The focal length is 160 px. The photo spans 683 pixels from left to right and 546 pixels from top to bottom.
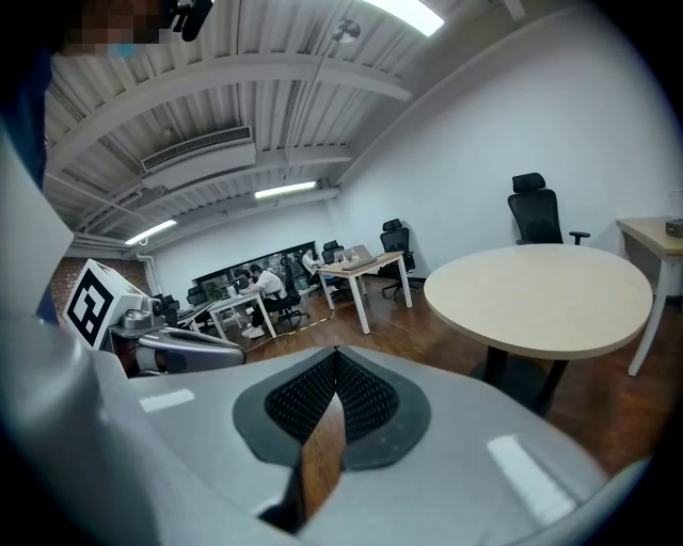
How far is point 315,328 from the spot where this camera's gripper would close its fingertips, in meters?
2.068

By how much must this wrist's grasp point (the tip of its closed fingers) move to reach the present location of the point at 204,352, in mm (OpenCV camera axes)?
(-106, 13, -5)

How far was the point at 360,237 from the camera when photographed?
3561 millimetres

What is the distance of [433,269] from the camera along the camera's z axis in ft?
7.169

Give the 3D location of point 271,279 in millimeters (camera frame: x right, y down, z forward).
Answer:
(-952, 107, 2114)

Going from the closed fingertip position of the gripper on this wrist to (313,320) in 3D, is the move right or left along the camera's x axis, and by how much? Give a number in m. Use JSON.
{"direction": "left", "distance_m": 0.402}

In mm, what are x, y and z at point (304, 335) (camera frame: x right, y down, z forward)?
(-456, 798, 1930)

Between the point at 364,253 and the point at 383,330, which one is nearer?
the point at 383,330

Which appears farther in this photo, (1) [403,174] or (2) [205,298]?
(2) [205,298]

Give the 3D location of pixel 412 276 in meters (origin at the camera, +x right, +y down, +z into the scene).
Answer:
(1.217, 0.079, 2.615)

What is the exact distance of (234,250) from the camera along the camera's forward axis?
11.129ft

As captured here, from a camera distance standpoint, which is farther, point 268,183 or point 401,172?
point 268,183

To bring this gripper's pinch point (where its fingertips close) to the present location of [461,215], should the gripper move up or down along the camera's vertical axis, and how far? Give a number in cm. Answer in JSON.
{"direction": "up", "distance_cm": 70.9}

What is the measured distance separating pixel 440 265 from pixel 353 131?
8.293 ft

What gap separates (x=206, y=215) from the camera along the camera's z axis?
2.815 m

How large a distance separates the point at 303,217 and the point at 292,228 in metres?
0.403

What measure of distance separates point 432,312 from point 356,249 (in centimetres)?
114.8

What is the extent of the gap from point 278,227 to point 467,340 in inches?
157.89

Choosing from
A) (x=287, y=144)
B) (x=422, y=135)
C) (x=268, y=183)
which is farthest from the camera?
(x=268, y=183)

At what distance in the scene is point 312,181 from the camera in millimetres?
2656

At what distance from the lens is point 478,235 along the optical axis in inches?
57.71

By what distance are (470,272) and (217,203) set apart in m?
4.328

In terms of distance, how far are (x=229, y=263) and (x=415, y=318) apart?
12.894ft

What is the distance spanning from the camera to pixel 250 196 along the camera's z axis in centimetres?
315.5

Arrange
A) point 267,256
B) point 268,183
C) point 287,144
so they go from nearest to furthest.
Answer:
point 287,144 → point 268,183 → point 267,256

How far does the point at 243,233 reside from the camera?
3422 mm

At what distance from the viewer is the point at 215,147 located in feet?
4.080
